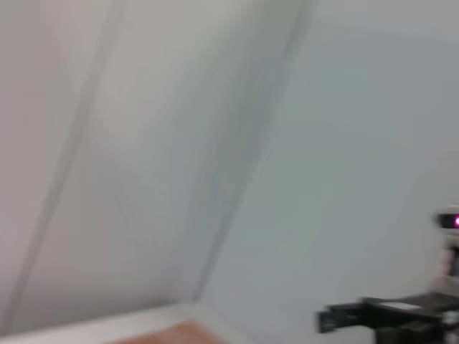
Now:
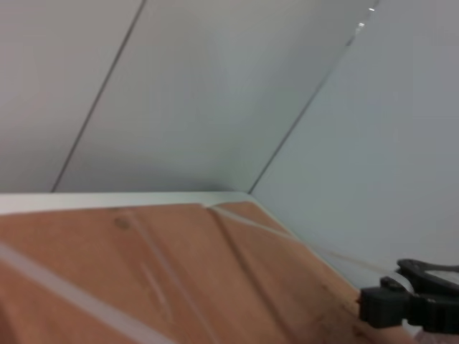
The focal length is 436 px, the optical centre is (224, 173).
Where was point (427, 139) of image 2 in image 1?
[319, 233]
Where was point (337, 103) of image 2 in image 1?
[241, 213]
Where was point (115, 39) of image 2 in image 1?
[28, 202]
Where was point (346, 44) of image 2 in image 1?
[238, 163]
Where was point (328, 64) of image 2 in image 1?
[226, 181]
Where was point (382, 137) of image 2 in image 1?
[284, 237]
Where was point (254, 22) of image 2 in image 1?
[154, 162]
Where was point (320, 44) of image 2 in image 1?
[215, 168]
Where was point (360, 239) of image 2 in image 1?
[286, 333]
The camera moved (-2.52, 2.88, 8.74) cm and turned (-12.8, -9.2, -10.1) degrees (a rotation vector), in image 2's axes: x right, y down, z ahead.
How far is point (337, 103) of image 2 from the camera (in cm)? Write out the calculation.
Match in image 1: (241, 213)
Lens distortion: small
Without the rotation = (241, 213) rotated by (12.8, 9.2, 10.1) degrees = (314, 124)
Shift in x = 314 − 337 = -23 px
Pixels from centre = 314 − 224 = 90 px
Depth = (focal length × move right − pixels from centre × move ahead) / shift = (436 × (-2.52) − 90 × 8.74) / (-23) = (-1098.72 − 786.6) / (-23) = -1885.32 / (-23) = 82.0 cm
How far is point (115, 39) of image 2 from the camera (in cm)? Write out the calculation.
Match in image 1: (28, 202)
Lens distortion: small
Without the rotation = (28, 202) rotated by (12.8, 9.2, 10.1) degrees = (111, 78)
Shift in y = 78 − 39 = 39 px
Pixels from centre = 78 − 173 = -95 px
Depth = (focal length × move down − pixels from centre × move ahead) / shift = (436 × 2.88 − (-95) × 8.74) / 39 = (1255.68 − (-830.3)) / 39 = 2085.98 / 39 = 53.5 cm
